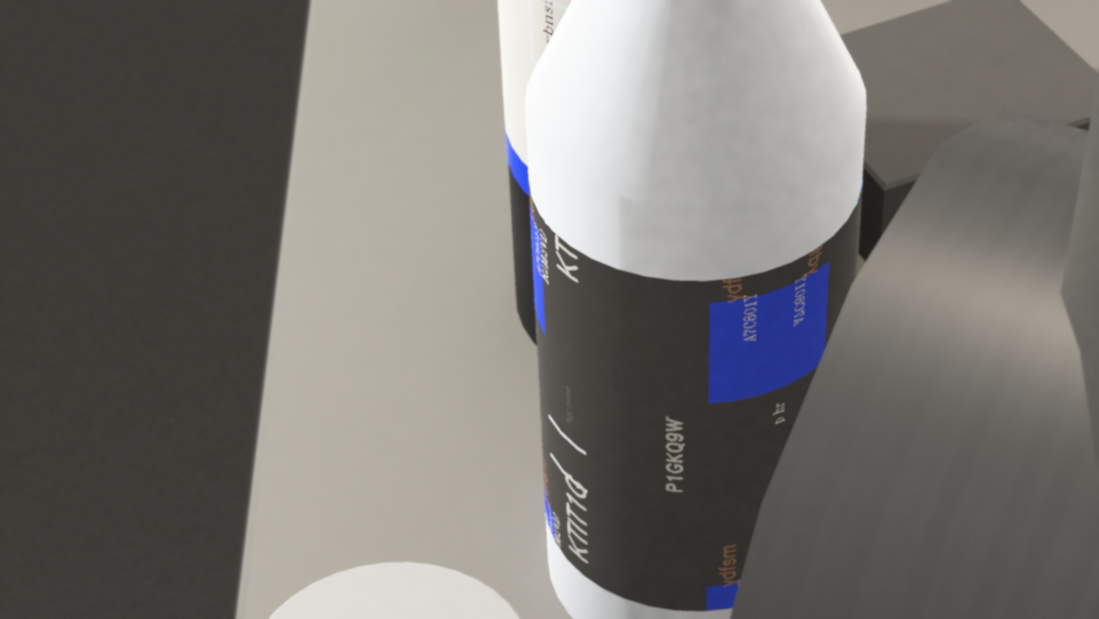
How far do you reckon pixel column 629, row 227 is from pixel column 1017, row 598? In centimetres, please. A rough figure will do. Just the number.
18
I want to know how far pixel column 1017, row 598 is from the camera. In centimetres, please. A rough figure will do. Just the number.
23
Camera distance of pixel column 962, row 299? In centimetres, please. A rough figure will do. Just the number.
24
